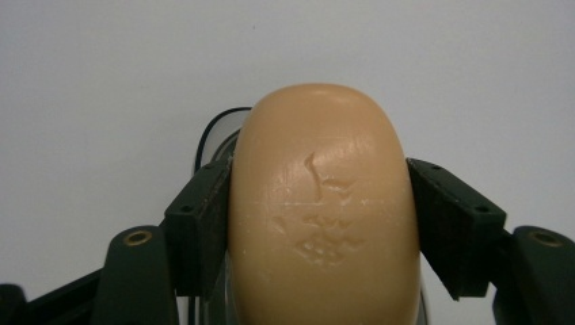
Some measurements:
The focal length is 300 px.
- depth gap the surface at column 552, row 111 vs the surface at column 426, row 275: 0.060 m
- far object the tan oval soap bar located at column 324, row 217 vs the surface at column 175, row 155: the surface at column 175, row 155
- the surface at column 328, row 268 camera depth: 0.074 m
